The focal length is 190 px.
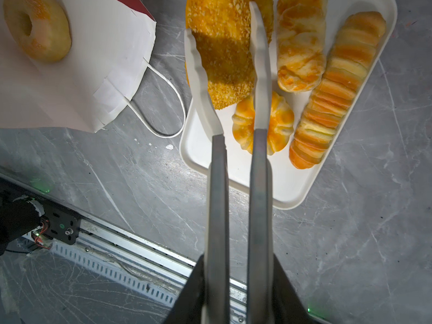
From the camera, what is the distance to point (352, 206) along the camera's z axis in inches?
11.28

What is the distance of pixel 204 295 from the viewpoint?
73 millimetres

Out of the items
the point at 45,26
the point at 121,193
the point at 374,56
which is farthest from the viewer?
the point at 121,193

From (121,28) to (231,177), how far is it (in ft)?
0.91

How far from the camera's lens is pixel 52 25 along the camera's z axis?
11.37 inches

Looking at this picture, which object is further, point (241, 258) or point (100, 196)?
point (100, 196)

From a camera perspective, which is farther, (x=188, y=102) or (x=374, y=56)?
(x=188, y=102)

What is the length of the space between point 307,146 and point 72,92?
0.39 m

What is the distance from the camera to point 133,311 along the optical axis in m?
0.46

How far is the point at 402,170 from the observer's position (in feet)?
0.83

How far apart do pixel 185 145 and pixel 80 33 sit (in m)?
0.23

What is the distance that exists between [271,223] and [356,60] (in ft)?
0.81

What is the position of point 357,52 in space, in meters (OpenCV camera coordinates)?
(0.174, -0.126, 0.205)

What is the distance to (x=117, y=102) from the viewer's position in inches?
13.16

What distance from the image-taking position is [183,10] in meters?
0.27

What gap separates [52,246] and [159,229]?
259 mm

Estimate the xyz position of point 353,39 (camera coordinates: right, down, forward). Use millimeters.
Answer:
(168, -141, 206)

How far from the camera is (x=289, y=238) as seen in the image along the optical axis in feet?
1.07

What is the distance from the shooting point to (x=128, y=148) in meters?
0.35

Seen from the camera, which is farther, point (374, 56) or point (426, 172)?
point (426, 172)

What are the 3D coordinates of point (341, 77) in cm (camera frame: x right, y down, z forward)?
(15.9, -10.0, 21.6)

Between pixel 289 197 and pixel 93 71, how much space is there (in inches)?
14.97

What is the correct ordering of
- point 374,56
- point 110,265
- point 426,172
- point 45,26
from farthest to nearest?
point 110,265 > point 45,26 > point 426,172 > point 374,56
